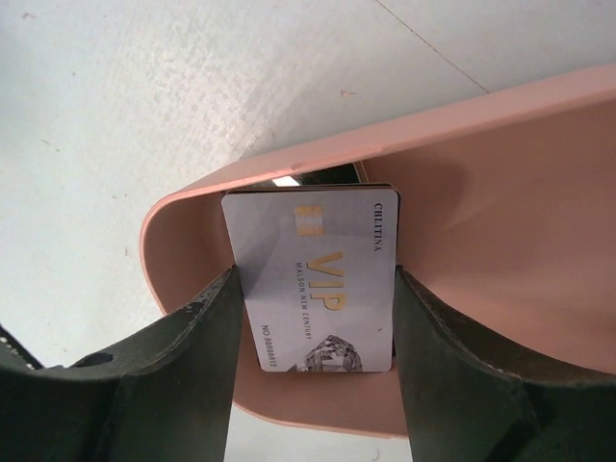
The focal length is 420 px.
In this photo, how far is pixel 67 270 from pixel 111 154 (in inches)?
4.35

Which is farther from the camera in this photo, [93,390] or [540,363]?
[540,363]

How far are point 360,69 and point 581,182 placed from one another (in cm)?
7.5

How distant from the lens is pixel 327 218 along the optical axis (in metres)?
0.133

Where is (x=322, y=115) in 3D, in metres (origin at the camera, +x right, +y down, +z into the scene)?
(0.005, -0.041, 0.147)

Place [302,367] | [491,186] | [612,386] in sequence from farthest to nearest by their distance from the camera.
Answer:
[302,367] → [491,186] → [612,386]

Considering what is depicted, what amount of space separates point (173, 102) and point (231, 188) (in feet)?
0.237

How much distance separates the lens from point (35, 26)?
0.621 ft

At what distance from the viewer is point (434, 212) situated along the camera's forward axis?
140mm

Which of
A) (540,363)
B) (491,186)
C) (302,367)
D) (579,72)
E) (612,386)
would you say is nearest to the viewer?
(612,386)

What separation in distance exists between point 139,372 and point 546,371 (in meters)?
0.063

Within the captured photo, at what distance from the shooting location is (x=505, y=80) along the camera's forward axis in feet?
0.385

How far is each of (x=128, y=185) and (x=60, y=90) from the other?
54 millimetres

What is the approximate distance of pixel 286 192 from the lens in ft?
0.426

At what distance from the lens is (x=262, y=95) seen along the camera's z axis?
15.5 cm

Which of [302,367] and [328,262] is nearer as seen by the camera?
[328,262]

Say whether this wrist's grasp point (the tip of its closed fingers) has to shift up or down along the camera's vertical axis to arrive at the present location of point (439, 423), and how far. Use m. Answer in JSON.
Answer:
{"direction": "down", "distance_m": 0.024}

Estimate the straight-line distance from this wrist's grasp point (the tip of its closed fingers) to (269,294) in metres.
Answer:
0.019

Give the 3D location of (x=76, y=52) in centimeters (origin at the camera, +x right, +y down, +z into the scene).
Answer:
(-10.2, -7.9, 18.5)

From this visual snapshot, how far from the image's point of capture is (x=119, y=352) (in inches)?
3.11

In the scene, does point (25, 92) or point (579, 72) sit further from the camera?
point (25, 92)

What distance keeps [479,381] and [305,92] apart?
0.371ft

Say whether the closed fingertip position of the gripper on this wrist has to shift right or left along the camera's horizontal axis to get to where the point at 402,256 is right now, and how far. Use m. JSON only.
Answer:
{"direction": "right", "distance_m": 0.031}

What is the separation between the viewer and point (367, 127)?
0.137 metres

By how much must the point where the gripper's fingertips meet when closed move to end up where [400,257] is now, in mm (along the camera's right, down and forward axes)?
(31, -7, 3)

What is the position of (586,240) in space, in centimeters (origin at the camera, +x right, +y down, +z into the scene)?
(8.5, 0.3, 12.2)

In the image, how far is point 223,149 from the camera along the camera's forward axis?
0.173 metres
